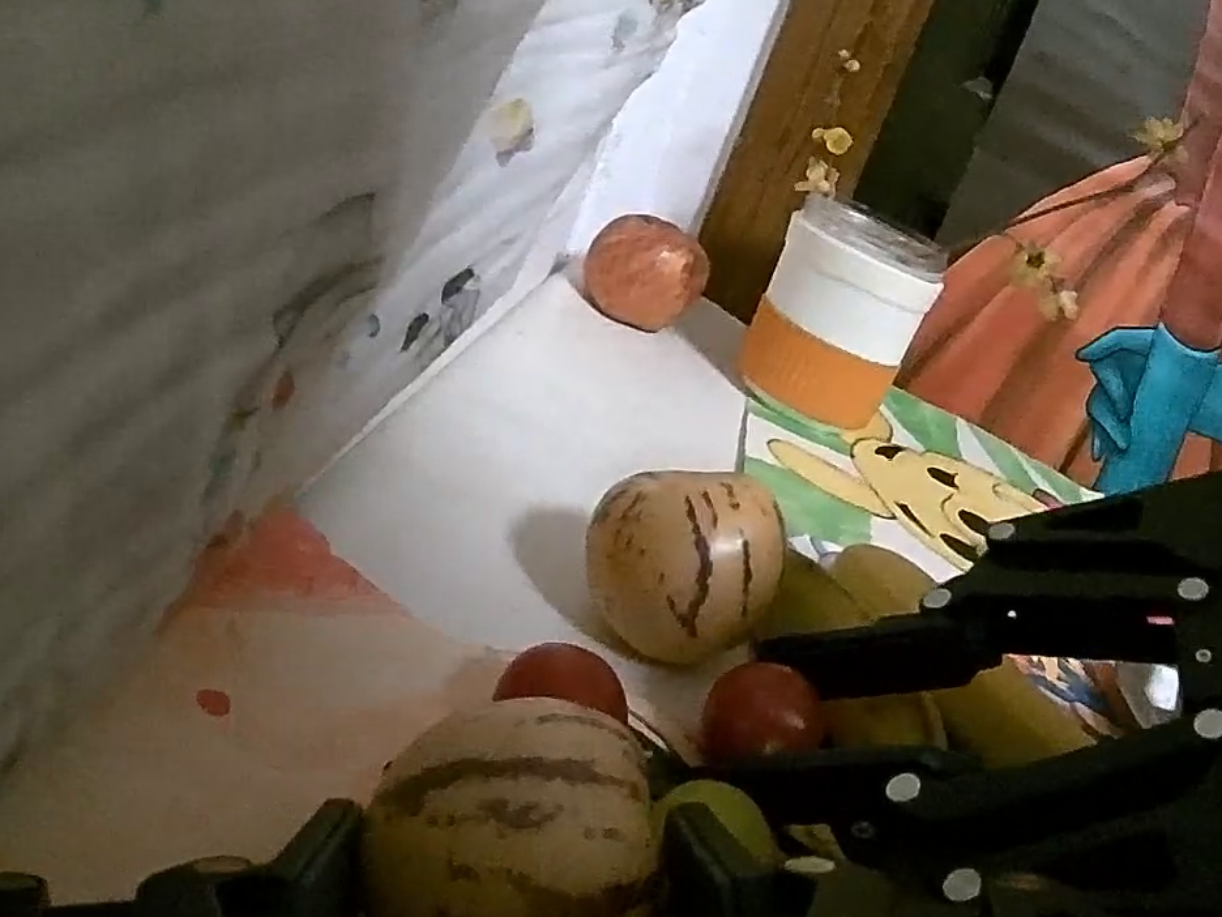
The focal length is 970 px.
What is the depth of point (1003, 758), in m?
0.240
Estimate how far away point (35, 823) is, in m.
0.143
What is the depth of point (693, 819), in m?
0.133
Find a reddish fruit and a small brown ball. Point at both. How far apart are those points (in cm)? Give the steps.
Reddish fruit: at (551, 672), depth ≈ 19.8 cm
Small brown ball: at (645, 271), depth ≈ 47.5 cm
Offset in the image plane ≈ 18.8 cm
Depth offset = 47.5 − 19.8 = 27.7 cm
Straight-line distance = √(offset in the image plane² + depth offset²) = √(18.8² + 27.7²) = 33.5 cm
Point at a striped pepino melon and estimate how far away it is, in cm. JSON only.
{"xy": [507, 848], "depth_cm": 12.5}
